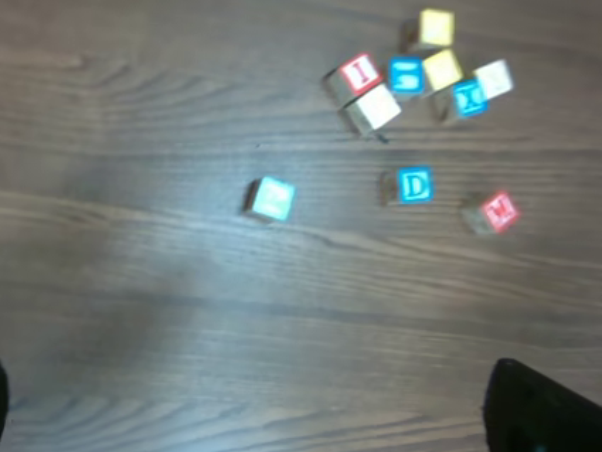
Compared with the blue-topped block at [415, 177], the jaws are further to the left in the image.
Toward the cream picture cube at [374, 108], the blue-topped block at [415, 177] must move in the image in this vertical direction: up.
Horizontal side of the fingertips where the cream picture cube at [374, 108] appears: right
